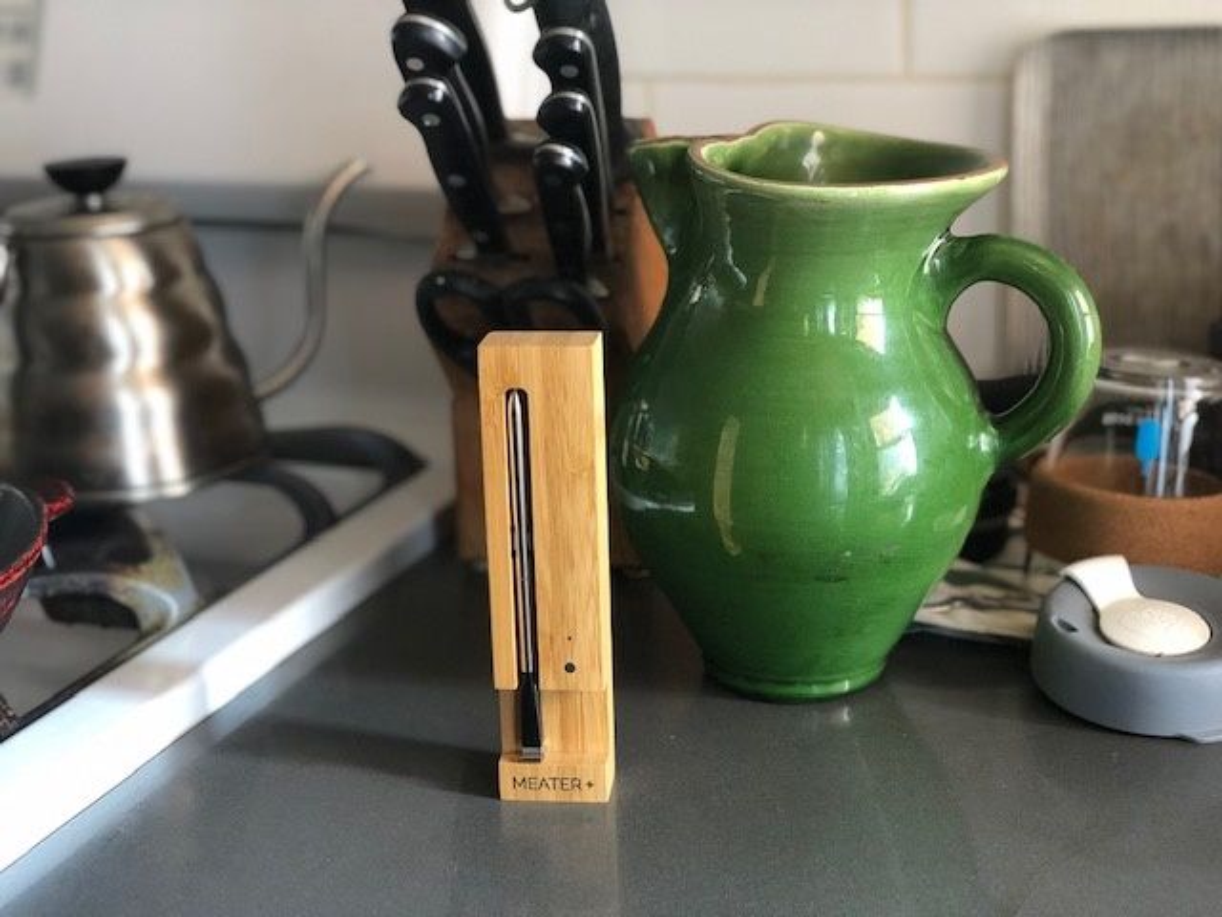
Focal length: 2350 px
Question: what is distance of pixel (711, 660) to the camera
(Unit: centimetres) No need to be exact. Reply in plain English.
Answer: The camera is separated from pixel (711, 660) by 90 cm.

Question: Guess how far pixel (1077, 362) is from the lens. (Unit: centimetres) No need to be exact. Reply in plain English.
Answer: Pixel (1077, 362) has a depth from the camera of 85 cm.

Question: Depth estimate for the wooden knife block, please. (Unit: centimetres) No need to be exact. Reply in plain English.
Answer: Relative to the camera, the wooden knife block sits at a depth of 98 cm.

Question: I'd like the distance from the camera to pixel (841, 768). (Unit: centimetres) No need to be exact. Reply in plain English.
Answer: By my estimate, pixel (841, 768) is 85 cm from the camera.

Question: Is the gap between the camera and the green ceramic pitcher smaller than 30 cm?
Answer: no

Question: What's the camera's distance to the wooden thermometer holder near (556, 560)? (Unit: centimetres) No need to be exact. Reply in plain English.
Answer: The z-distance from the camera to the wooden thermometer holder near (556, 560) is 80 cm.

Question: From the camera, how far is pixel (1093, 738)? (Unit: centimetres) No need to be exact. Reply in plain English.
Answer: In this image, the depth of pixel (1093, 738) is roughly 86 cm.

